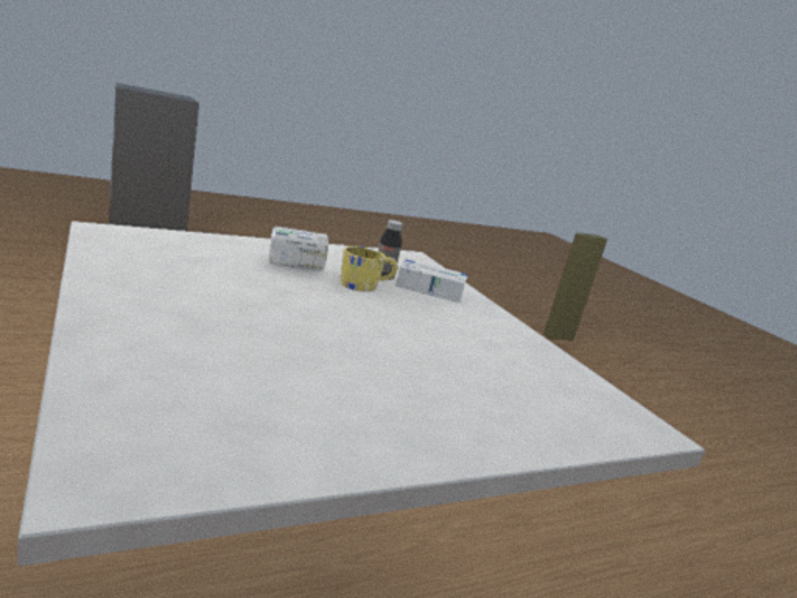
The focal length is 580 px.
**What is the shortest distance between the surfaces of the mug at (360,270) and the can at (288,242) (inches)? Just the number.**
1.3

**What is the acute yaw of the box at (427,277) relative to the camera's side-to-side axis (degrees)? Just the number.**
10

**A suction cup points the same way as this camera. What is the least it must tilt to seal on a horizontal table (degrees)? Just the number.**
71

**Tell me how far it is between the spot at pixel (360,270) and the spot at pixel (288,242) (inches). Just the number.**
6.1

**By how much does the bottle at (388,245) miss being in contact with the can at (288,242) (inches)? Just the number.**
4.3

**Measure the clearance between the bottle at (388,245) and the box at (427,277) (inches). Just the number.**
0.4

